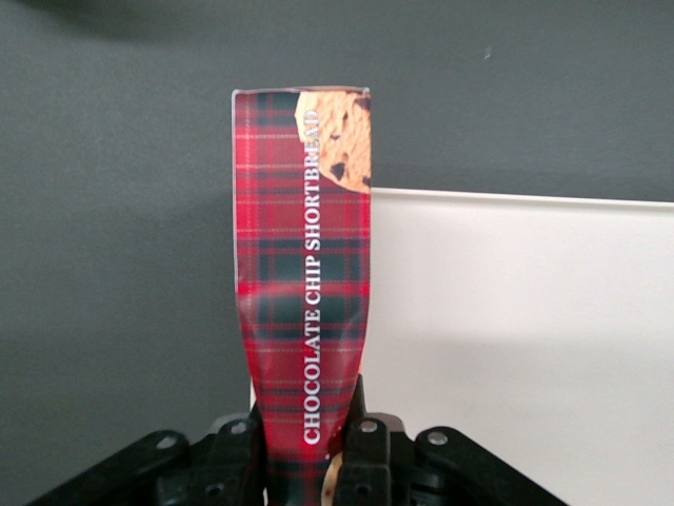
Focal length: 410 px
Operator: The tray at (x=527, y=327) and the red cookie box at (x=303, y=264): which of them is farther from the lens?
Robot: The tray.
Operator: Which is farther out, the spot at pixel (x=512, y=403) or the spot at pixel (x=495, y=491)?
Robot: The spot at pixel (x=512, y=403).
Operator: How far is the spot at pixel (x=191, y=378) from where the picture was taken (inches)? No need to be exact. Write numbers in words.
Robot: Ten inches.
